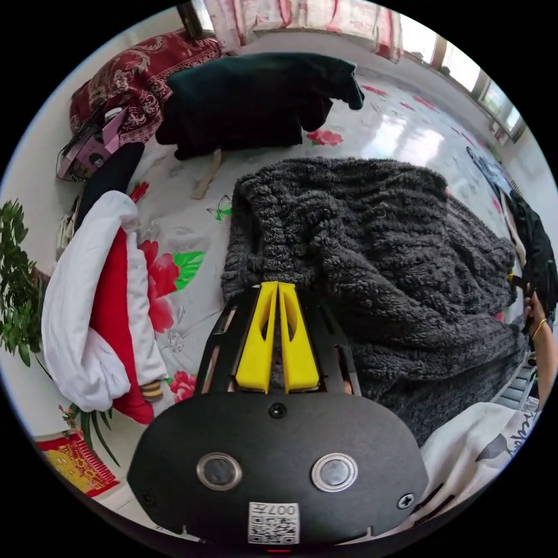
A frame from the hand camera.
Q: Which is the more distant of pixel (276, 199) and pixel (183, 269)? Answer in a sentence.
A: From the camera's viewpoint, the farther of pixel (276, 199) and pixel (183, 269) is pixel (183, 269).
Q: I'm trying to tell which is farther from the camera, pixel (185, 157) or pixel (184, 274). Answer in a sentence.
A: Out of pixel (185, 157) and pixel (184, 274), the one further from the camera is pixel (185, 157).
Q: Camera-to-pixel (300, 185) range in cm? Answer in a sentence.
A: The range from the camera to pixel (300, 185) is 23.6 centimetres.
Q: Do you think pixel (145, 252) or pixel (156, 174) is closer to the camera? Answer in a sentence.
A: From the camera's viewpoint, the closer of pixel (145, 252) and pixel (156, 174) is pixel (145, 252).
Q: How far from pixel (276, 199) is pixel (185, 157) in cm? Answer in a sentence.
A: From pixel (185, 157) to pixel (276, 199) it is 38.3 centimetres.
